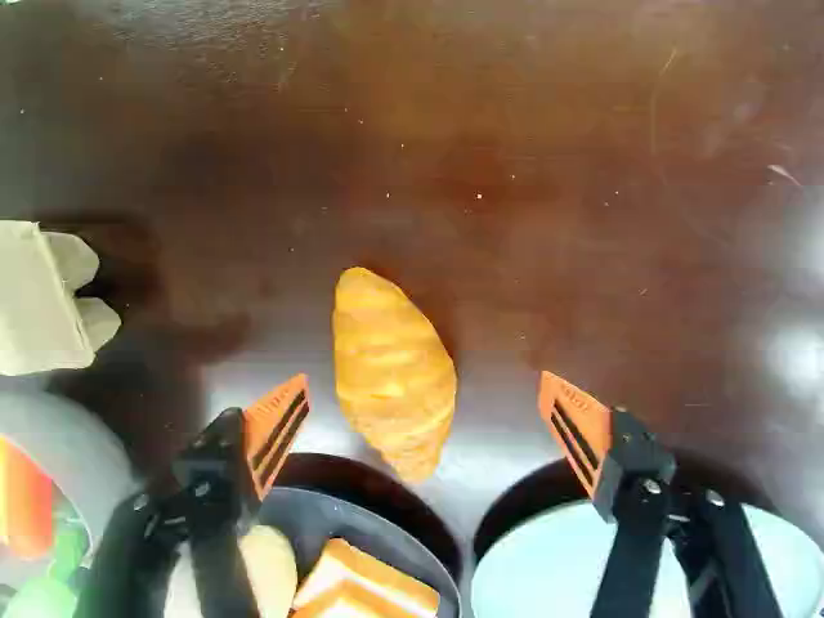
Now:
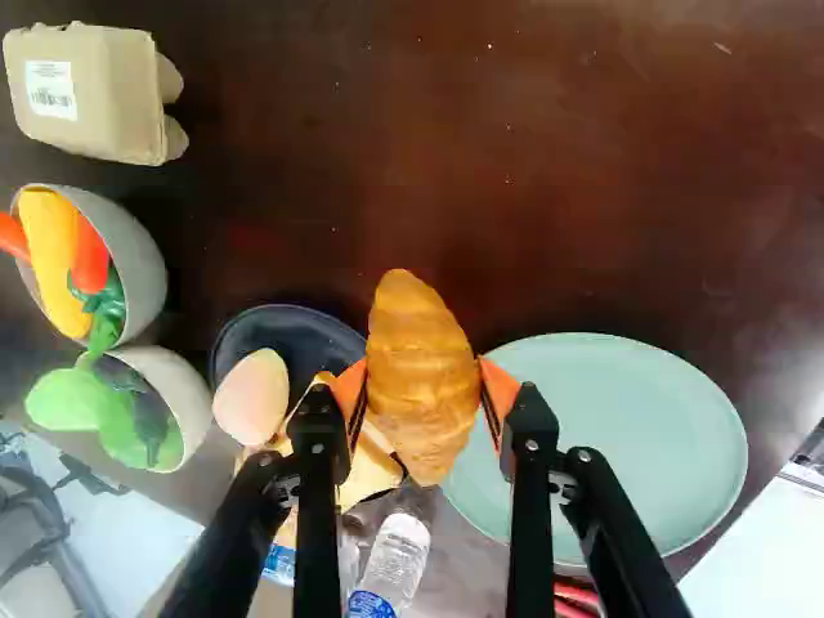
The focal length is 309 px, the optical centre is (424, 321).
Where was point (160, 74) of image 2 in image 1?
[61, 264]
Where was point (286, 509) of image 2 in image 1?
on the gripper
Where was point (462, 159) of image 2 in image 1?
[466, 314]
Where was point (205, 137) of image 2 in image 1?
[137, 309]
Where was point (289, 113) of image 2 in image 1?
[237, 279]
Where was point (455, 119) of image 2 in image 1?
[450, 272]
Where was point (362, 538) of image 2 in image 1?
out of view
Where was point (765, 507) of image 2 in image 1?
out of view
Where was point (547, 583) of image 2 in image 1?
on the gripper
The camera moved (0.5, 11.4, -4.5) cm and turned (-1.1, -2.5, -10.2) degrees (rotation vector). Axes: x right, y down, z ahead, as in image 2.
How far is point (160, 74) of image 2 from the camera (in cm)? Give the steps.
Match in image 1: (61, 264)
Lens distortion: too large to triangulate
Depth by eye ≈ 23.1 cm
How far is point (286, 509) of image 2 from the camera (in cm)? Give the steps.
Match in image 1: it moves with the camera, so can't triangulate
Depth by eye ≈ 11.9 cm
